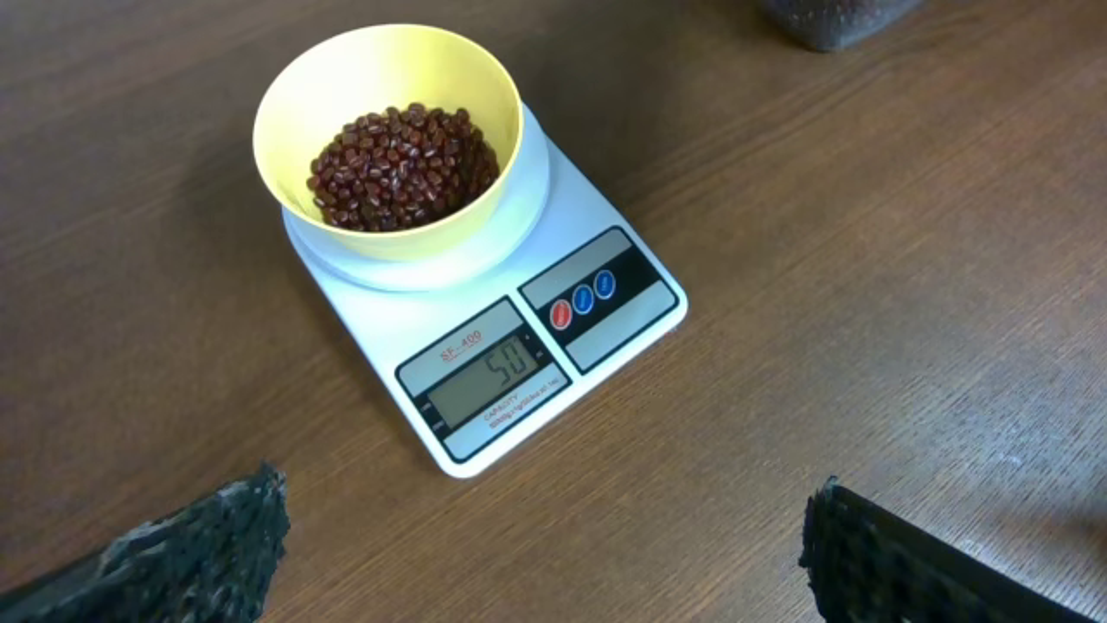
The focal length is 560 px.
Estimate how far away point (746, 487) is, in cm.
27.8
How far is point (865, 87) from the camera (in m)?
0.391
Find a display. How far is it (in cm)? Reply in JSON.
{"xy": [493, 372], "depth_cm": 27.6}
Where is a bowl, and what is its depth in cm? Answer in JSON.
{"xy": [377, 68], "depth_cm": 28.5}
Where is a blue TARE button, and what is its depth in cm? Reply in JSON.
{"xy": [606, 279], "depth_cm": 29.8}
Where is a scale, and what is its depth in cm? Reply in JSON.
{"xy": [497, 326], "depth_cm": 28.2}
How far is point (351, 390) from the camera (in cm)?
28.8
